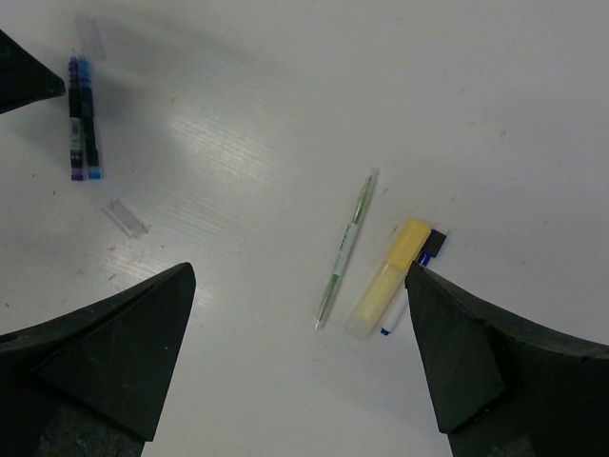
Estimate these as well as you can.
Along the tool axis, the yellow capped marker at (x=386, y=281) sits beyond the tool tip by 9.3cm.
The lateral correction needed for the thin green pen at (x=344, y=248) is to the right.
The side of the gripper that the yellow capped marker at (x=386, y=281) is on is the right.
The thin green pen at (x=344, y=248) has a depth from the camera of 33.9cm.
